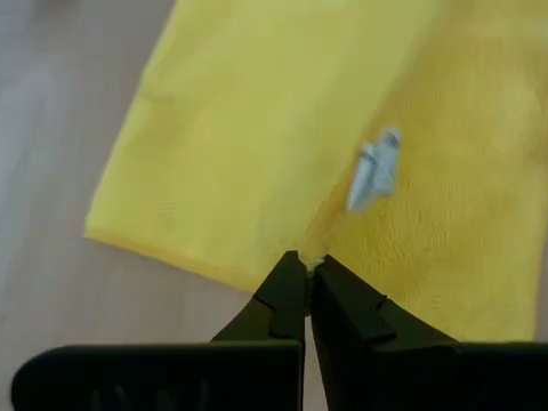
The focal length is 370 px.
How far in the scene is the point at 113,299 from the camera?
0.19 metres

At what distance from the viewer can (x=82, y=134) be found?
23.0 cm

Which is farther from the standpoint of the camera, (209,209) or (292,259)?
(209,209)

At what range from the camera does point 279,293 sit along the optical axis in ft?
0.25

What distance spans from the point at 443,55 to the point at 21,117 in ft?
0.87

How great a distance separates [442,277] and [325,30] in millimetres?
140

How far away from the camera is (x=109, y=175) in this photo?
210mm

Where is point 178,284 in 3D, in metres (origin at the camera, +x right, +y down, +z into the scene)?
(-0.048, 0.040, 0.184)

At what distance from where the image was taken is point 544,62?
0.550ft

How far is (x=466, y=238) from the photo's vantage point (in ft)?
0.51

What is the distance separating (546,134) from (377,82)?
0.08 m

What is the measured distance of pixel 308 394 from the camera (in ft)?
0.50

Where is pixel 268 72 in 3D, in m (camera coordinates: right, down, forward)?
(-0.003, -0.072, 0.202)

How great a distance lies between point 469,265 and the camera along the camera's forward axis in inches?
5.94

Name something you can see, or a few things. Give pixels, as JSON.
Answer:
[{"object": "white tag", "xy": [376, 171]}]

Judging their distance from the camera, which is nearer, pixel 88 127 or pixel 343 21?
pixel 343 21

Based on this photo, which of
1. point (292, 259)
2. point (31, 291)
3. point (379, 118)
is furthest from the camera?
point (31, 291)

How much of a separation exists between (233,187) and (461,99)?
0.380ft
